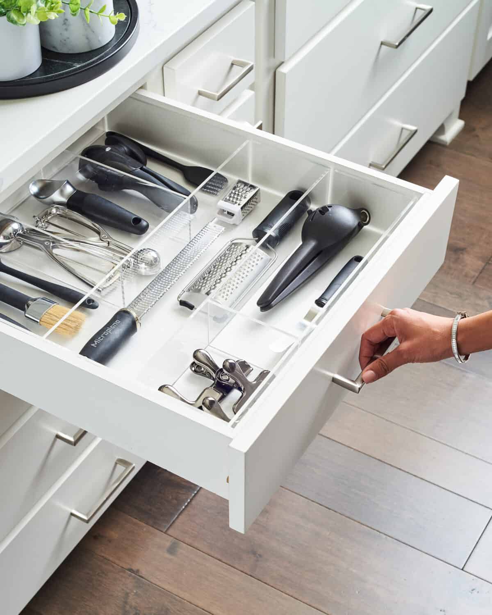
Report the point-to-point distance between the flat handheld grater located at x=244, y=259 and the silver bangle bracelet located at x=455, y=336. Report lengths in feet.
1 ft
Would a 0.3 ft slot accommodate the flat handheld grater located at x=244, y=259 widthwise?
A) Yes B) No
A) Yes
